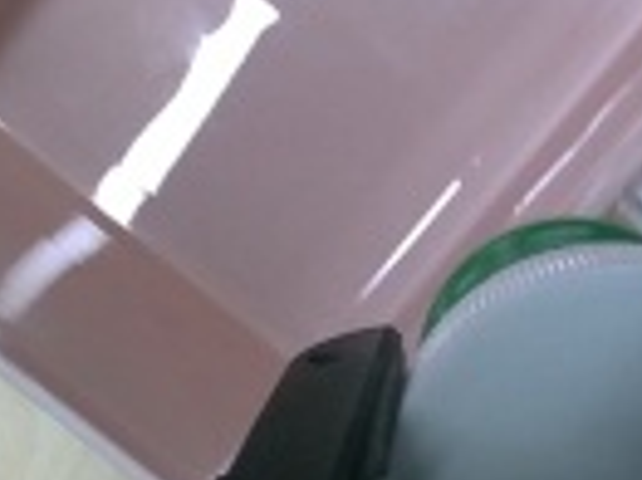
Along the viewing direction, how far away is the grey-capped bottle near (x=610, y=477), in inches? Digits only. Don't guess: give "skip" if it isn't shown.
3.4
